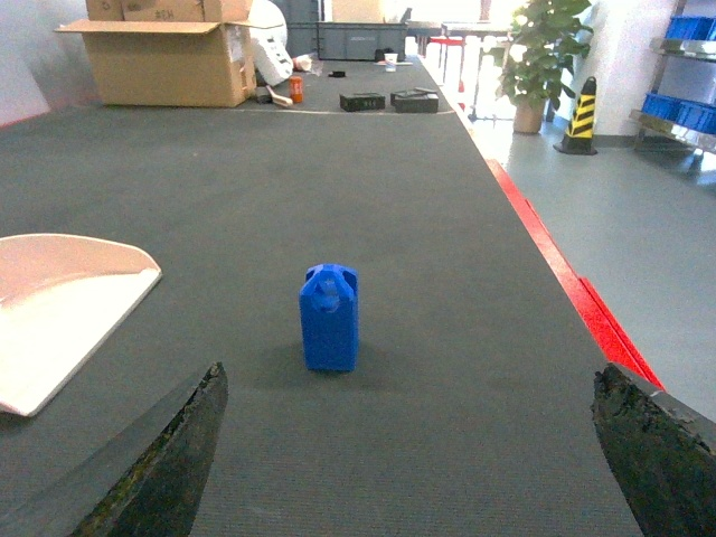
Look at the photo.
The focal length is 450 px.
What is the current distance between the fingertips and the red strip at x=610, y=336? 42.2 centimeters
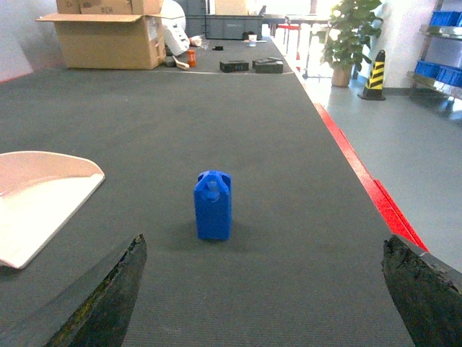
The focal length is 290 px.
What is the current distance between the fingertips and the red strip at x=398, y=224? 41.2 centimeters
